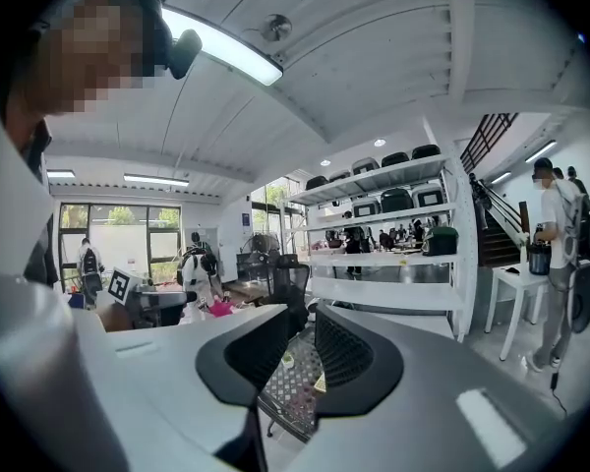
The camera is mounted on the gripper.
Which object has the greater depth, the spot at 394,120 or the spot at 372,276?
The spot at 372,276, by depth.

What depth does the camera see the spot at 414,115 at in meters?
I'd say 1.23 m.

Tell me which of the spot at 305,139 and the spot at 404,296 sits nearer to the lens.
The spot at 404,296 is nearer the lens.

